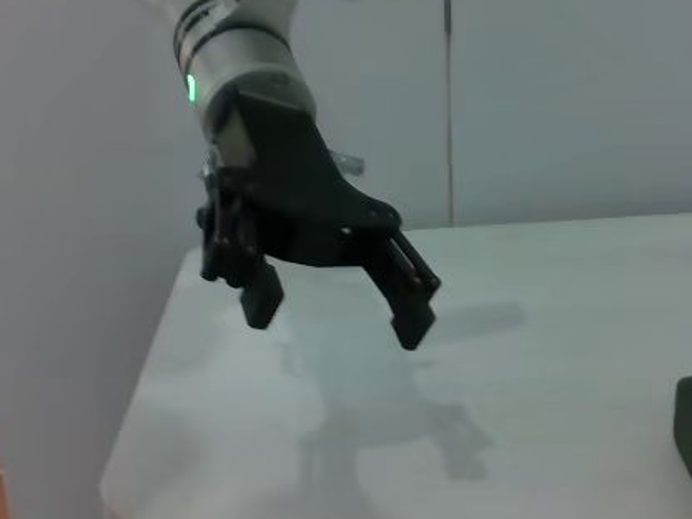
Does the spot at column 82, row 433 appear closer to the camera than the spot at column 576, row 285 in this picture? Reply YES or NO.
NO.

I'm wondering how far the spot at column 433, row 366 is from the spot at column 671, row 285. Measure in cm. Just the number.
20.9

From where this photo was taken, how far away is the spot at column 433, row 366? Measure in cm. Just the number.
57.7

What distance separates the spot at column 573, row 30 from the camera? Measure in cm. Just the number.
78.1

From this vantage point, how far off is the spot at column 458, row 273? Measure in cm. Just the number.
71.5

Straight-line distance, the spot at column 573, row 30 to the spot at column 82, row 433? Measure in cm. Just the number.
50.5

